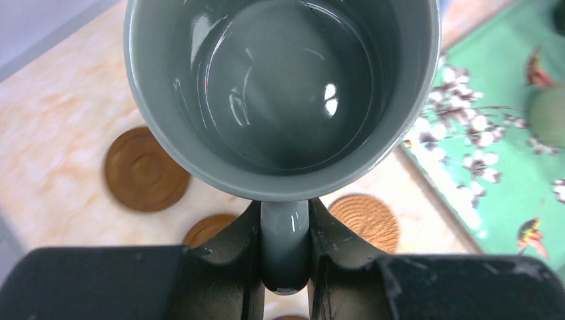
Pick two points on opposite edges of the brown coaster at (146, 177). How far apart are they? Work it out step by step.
True size ≈ 10.9 cm
Edges: (113, 143), (170, 205)
Size in pixels = √((170 - 113)² + (205 - 143)²) = 84 px
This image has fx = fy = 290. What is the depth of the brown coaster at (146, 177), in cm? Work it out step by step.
Depth = focal length · true size / size in pixels = 290 · 10.9 / 84 = 37.6 cm
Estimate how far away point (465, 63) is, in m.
0.377
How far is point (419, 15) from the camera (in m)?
0.091
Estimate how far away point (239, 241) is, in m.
0.083
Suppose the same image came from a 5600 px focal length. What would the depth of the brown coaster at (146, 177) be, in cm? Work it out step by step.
Depth = focal length · true size / size in pixels = 5600 · 10.9 / 84 = 726.7 cm
